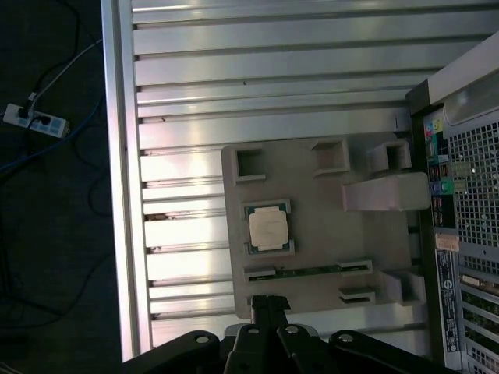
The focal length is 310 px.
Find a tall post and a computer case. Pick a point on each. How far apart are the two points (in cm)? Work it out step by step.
Tall post: at (385, 192), depth ≈ 25.4 cm
Computer case: at (468, 233), depth ≈ 30.8 cm
Difference in the image plane ≈ 11.7 cm
Depth difference = 30.8 - 25.4 = 5.4 cm
Straight-line distance = √(difference in the image plane² + depth difference²) = √(11.7² + 5.4²) = 12.9 cm
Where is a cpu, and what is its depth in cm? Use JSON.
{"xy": [270, 230], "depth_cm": 35.3}
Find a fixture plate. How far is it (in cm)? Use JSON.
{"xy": [312, 233], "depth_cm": 36.8}
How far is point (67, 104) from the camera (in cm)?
118.1
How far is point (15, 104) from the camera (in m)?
1.18
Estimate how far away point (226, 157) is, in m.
0.37
